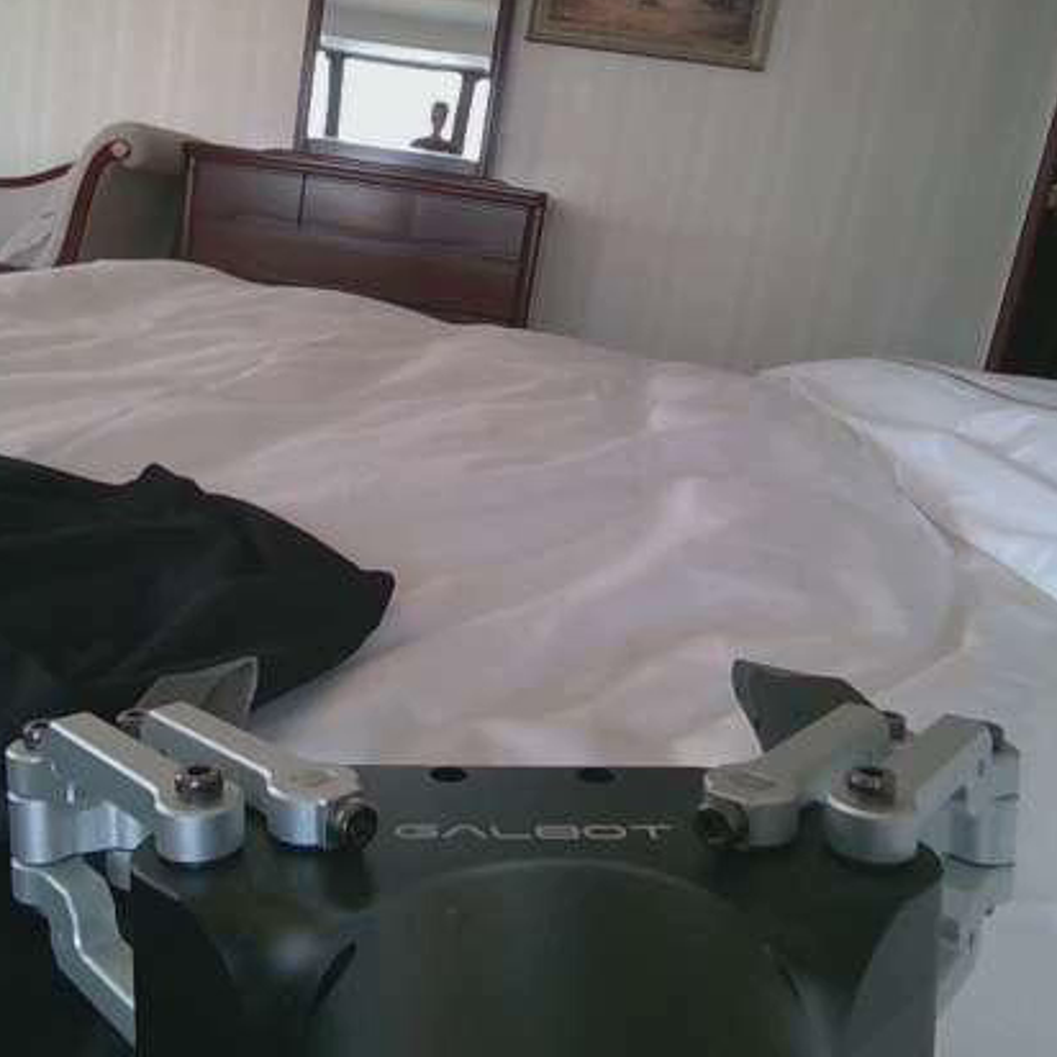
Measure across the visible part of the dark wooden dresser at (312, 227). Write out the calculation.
Real size: about 112.5 cm
Endpoints: (187, 209), (535, 259)
Size in pixels = sqrt((535 - 187)^2 + (259 - 209)^2) = 352 px
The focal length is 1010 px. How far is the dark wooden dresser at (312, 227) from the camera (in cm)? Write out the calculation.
Depth = focal length * real size / size in pixels = 1010 * 112.5 / 352 = 322.8 cm
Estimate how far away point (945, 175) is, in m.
3.36
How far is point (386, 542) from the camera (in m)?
0.56
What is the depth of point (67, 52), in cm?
365.5
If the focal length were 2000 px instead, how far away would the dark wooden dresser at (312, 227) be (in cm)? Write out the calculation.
Depth = focal length * real size / size in pixels = 2000 * 112.5 / 352 = 639.2 cm
